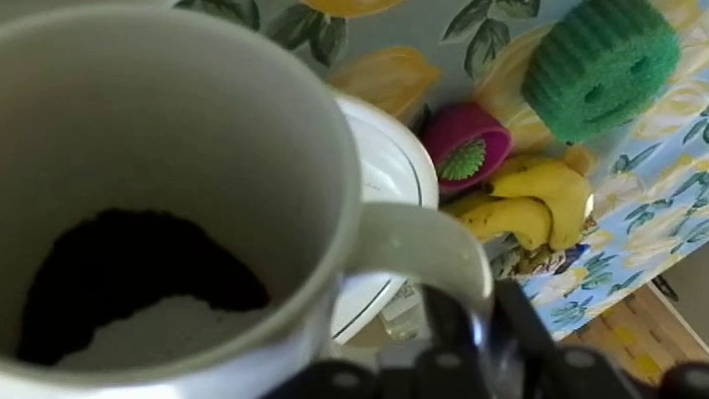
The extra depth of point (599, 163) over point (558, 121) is 13 centimetres.
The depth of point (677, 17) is 50 centimetres.
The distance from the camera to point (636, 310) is 113 centimetres.
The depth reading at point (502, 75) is 46 centimetres.
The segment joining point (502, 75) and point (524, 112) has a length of 4 centimetres.
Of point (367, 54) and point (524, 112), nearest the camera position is point (367, 54).
